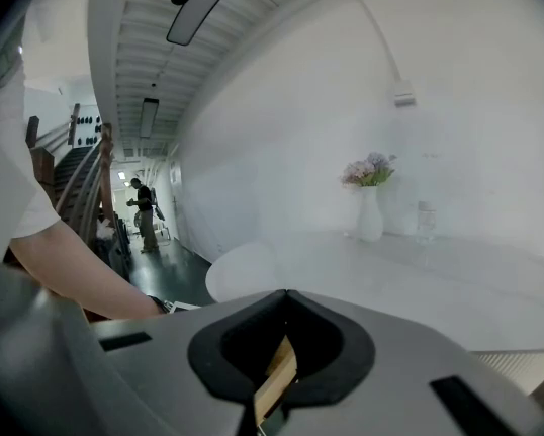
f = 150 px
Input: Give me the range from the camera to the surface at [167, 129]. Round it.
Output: 255 centimeters.
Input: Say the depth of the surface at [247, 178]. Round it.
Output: It's about 115 centimeters away.
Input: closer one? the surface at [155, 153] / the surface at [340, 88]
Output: The surface at [340, 88] is closest.
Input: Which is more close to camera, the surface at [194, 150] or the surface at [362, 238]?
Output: Pretty sure it's the surface at [362, 238].
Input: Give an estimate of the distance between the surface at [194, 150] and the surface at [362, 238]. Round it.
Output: approx 219 centimeters
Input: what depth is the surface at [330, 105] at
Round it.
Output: The depth is 61 centimeters.
